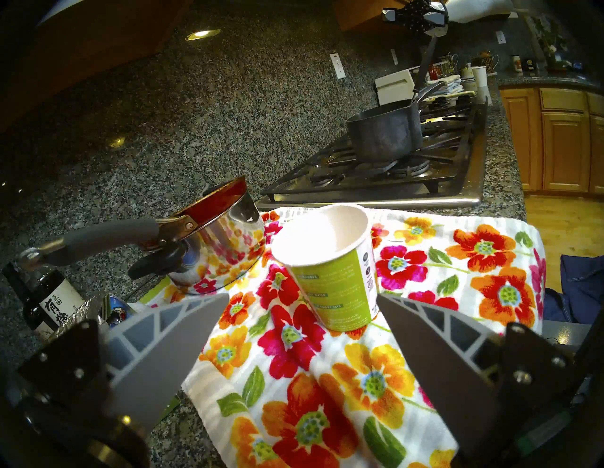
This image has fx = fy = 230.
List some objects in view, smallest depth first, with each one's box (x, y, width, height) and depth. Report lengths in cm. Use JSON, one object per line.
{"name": "white paper cup", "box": [272, 204, 106, 127], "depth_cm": 18.4}
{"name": "floral dish towel", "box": [182, 208, 363, 260], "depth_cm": 18.7}
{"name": "stainless steel saucepan", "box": [19, 177, 247, 116], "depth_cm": 31.0}
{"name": "gas stovetop", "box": [256, 103, 231, 108], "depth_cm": 33.6}
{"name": "dark metal pot", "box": [346, 82, 98, 80], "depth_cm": 39.5}
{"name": "wooden cabinet", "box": [333, 0, 76, 33], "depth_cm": 87.2}
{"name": "white paper cup", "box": [472, 66, 15, 22], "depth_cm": 98.3}

